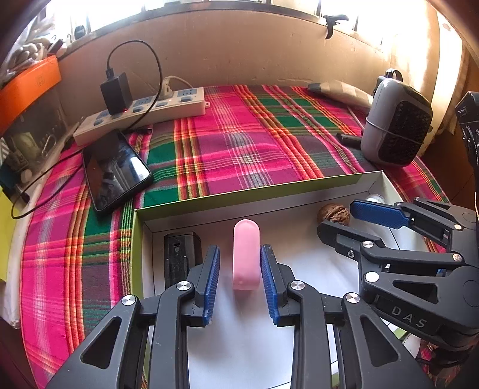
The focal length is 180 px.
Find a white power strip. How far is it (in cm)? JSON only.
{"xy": [187, 103], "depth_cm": 24.4}
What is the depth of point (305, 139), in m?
0.23
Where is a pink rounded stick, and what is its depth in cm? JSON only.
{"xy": [247, 270], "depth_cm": 11.0}
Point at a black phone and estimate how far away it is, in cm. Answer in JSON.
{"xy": [117, 173], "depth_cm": 17.5}
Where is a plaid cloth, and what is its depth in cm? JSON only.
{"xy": [257, 137], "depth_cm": 22.7}
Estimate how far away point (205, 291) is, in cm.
7.6
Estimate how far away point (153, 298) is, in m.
0.07
